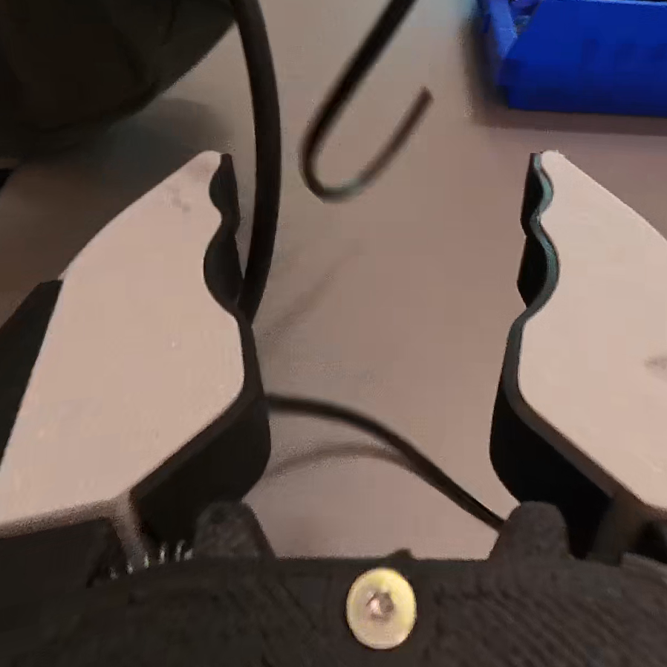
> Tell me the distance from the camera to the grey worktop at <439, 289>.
Close to 34.3 centimetres.
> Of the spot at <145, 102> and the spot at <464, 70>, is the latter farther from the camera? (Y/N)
Y
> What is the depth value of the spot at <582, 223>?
That's 9.7 centimetres.
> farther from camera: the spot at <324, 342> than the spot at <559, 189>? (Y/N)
Y
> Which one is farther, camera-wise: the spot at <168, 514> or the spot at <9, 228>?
The spot at <9, 228> sits farther back.
